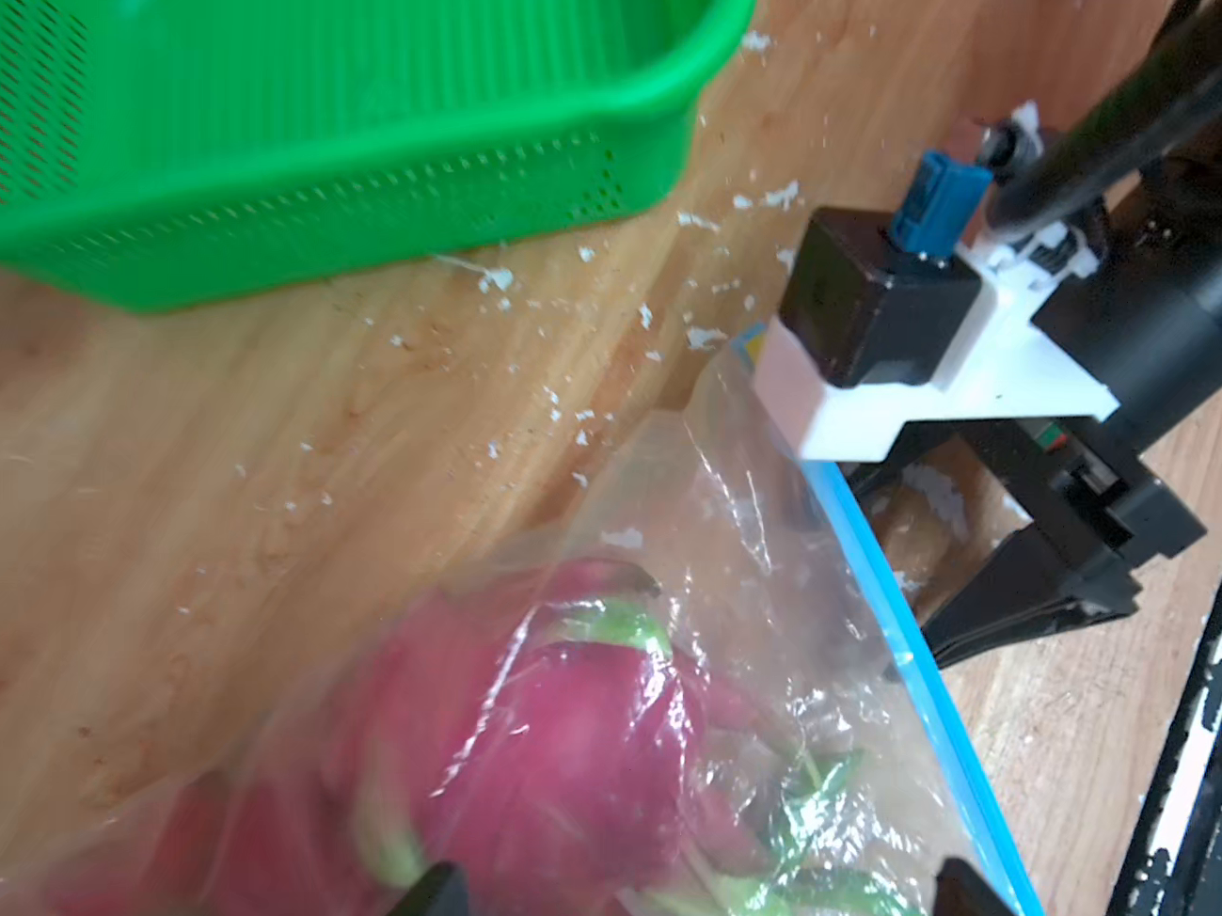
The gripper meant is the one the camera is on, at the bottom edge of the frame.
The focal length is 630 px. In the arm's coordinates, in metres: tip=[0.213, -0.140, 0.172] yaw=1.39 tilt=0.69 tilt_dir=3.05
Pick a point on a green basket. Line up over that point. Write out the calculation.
Green basket: pixel (401, 96)
Going straight down, the gripper lands at: (722, 763)
Gap right in the picture ≈ -0.165 m
Gap up in the picture ≈ 0.315 m
Picture right, in the arm's axes = (cos(yaw), sin(yaw)) = (cos(1.39), sin(1.39)) = (0.180, 0.984)
Picture up, in the arm's axes = (-sin(yaw), cos(yaw)) = (-0.984, 0.180)
Move = gap right · picture right + gap up · picture up = -0.165 · (0.180, 0.984) + 0.315 · (-0.984, 0.180) = (-0.340, -0.106) m
Goal = tip + move = (0.213, -0.140) + (-0.340, -0.106) = (-0.127, -0.246) m
Distance to move = √((-0.340)² + (-0.106)²) = 0.356 m
Lined up before the move (within 0.02 m)? 0.356 ≥ 0.02, so no
